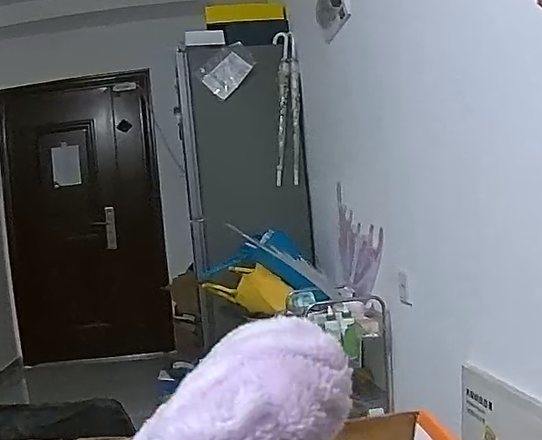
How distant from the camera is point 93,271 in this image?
4501 millimetres

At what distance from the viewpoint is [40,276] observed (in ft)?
14.55

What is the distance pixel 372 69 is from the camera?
71.02 inches

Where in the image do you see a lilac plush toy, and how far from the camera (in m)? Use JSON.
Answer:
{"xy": [240, 435], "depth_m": 0.106}

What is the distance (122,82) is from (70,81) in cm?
40.2

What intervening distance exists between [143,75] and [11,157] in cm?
117.0

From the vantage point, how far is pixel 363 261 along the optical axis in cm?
209.5

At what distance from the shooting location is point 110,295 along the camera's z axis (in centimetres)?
452.3

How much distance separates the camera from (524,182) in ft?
3.39

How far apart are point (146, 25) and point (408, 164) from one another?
3.45m

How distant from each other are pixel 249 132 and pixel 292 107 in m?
0.23

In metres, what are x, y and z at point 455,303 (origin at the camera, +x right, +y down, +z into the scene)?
(0.419, 0.182, 1.367)

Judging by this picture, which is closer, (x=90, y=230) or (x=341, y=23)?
(x=341, y=23)

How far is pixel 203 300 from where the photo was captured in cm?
277.9

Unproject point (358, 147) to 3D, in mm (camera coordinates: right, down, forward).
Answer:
(291, -242, 2060)

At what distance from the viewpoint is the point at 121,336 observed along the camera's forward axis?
14.890ft

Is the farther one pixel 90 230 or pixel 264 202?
pixel 90 230

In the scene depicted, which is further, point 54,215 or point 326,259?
point 54,215
